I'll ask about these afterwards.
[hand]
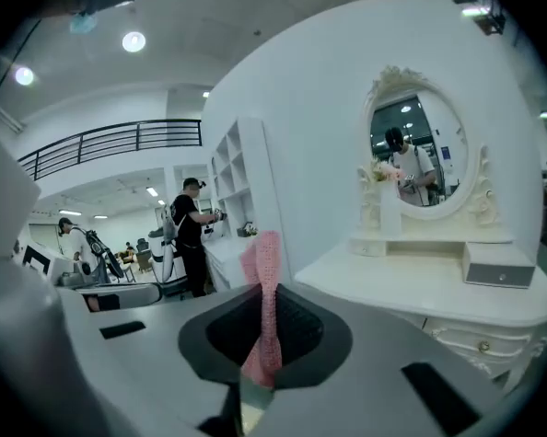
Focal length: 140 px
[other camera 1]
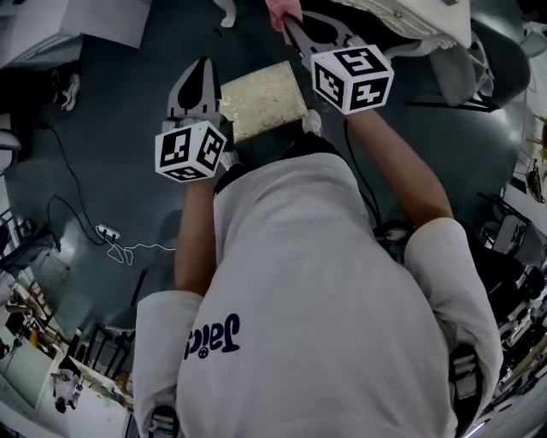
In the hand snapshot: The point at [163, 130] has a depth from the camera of 2.687 metres.
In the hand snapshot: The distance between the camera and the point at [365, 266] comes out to 0.493 metres.
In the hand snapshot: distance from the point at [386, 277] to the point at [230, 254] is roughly 1.001 metres
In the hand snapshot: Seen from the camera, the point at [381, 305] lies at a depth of 0.297 metres.
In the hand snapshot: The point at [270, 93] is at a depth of 0.977 metres.
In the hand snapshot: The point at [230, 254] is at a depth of 1.063 metres.
